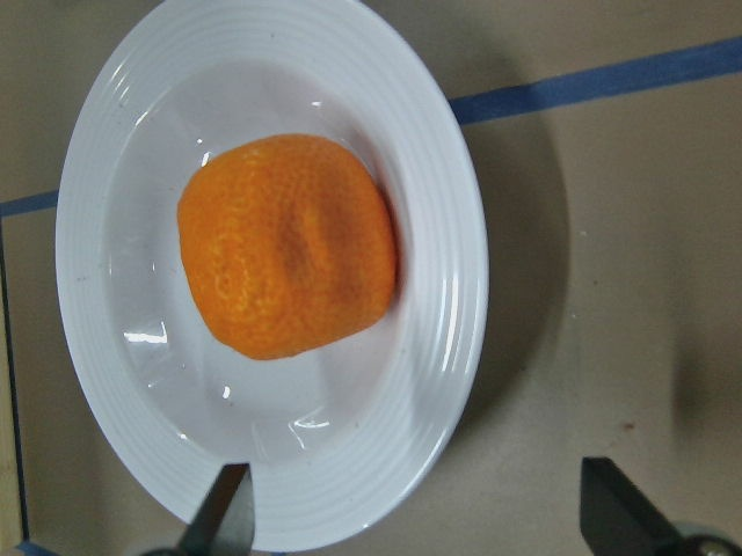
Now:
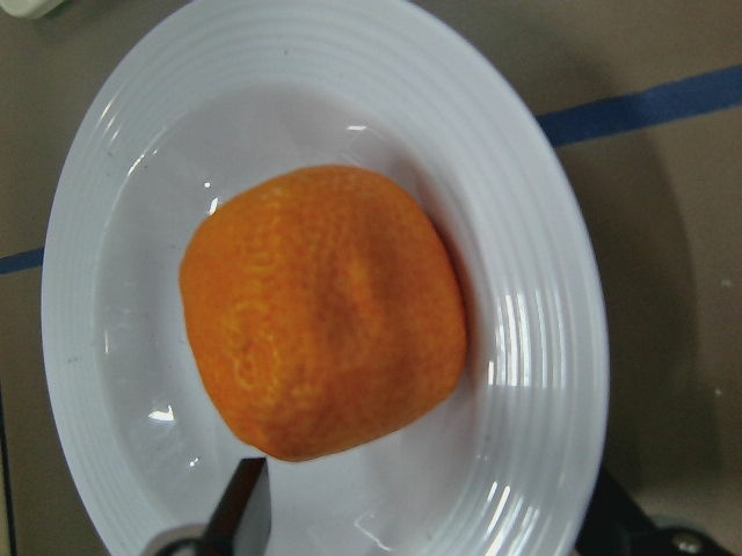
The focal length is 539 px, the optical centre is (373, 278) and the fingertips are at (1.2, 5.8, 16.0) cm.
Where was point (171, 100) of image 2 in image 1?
[174, 65]
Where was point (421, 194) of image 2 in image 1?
[370, 160]
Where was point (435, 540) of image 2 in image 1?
[361, 427]
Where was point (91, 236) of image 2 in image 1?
[101, 176]
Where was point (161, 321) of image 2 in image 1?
[158, 250]
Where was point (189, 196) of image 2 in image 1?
[186, 148]
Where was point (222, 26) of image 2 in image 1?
[220, 7]
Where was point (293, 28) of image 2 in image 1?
[279, 17]
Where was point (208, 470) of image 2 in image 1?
[191, 377]
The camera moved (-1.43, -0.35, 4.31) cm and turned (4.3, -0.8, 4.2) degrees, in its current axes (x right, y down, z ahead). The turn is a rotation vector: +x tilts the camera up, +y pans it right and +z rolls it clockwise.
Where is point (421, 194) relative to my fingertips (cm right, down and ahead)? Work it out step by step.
Same point in image 1: (370, 160)
Lens distortion: small
Corrected for the turn = (370, 160) rotated by (-4.3, 0.8, -4.2) degrees = (370, 202)
Parallax in x = 370 − 421 = -51 px
Pixels from centre = 370 − 373 = -3 px
Depth = (focal length × move right − pixels from centre × move ahead) ÷ parallax = (539 × (-1.43) − (-3) × 4.31) ÷ (-51) = (-770.77 − (-12.93)) ÷ (-51) = -757.84 ÷ (-51) = 14.9 cm
Right of the camera = (x − centre x) × depth ÷ focal length = (421 − 373) × 14.9 ÷ 539 = 1.3 cm
Down from the camera = (y − centre y) × depth ÷ focal length = (194 − 278) × 14.9 ÷ 539 = -2.3 cm
Offset = (right, down, depth) − fingertips = (1.3, -2.3, 14.9) − (1.2, 5.8, 16.0) = (0.1, -8.1, -1.1) cm
Would the fingertips close on that exact spot? no
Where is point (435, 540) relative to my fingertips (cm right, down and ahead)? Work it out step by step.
Same point in image 1: (361, 427)
Lens distortion: small
Corrected for the turn = (361, 427) rotated by (-4.3, 0.8, -4.2) degrees = (381, 472)
Parallax in y = 472 − 540 = -68 px
Pixels from centre = 472 − 278 = 194 px
Depth = (focal length × move down − pixels from centre × move ahead) ÷ parallax = (539 × (-0.35) − 194 × 4.31) ÷ (-68) = (-188.65 − 836.14) ÷ (-68) = -1024.79 ÷ (-68) = 15.1 cm
Right of the camera = (x − centre x) × depth ÷ focal length = (435 − 373) × 15.1 ÷ 539 = 1.7 cm
Down from the camera = (y − centre y) × depth ÷ focal length = (540 − 278) × 15.1 ÷ 539 = 7.3 cm
Offset = (right, down, depth) − fingertips = (1.7, 7.3, 15.1) − (1.2, 5.8, 16.0) = (0.5, 1.5, -0.9) cm
Would the fingertips close on that exact spot? maybe
